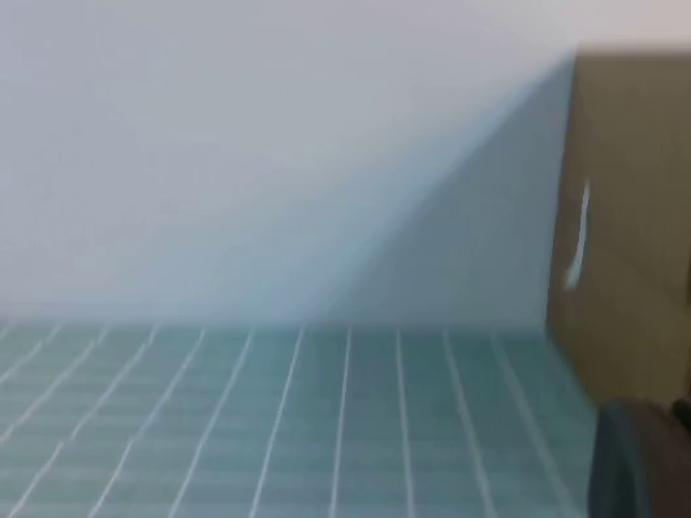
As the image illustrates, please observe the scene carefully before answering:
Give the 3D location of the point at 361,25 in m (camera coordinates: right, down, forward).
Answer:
(0.013, -0.190, 0.653)

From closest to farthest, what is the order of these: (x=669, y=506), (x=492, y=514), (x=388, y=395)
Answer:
(x=669, y=506) → (x=492, y=514) → (x=388, y=395)

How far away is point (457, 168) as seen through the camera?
68.8cm

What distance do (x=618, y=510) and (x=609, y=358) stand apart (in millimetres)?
476

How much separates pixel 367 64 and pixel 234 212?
6.83 inches

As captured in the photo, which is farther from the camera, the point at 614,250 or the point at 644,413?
the point at 614,250

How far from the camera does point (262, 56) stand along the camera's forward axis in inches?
26.12

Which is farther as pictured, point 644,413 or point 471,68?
point 471,68

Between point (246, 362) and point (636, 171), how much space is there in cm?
35.4

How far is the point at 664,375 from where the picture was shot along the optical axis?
1.486ft

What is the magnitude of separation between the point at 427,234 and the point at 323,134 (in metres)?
0.128

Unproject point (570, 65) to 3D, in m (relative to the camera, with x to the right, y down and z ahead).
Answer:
(0.186, -0.160, 0.658)

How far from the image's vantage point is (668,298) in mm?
456

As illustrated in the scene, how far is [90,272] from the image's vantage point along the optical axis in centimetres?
72.8

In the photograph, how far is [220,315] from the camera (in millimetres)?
739

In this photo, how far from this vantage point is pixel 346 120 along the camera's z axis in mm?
678

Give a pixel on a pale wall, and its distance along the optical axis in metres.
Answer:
[211, 120], 0.681 metres

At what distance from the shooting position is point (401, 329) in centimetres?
75.4
